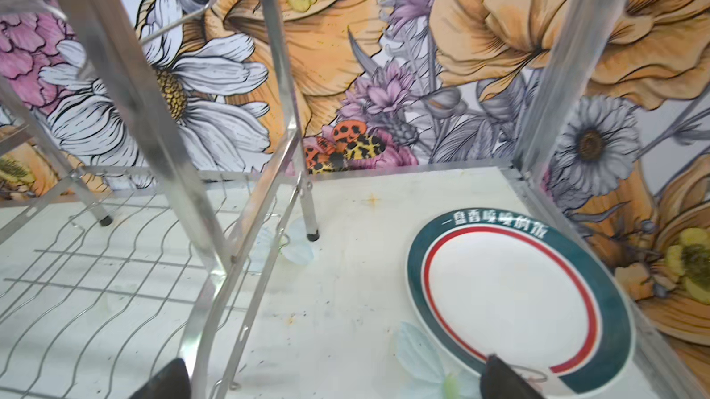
If you want to line up with the rack at [201, 244], is it a left or a right move?
left
Would a 10 cm advance of the TCP along its approach vector fall short of the rack at [201, 244]? Reply YES or NO.
NO
What's the distance from the claw tips to the teal-rimmed plate at [517, 290]? I need it in centimetres.
30.2
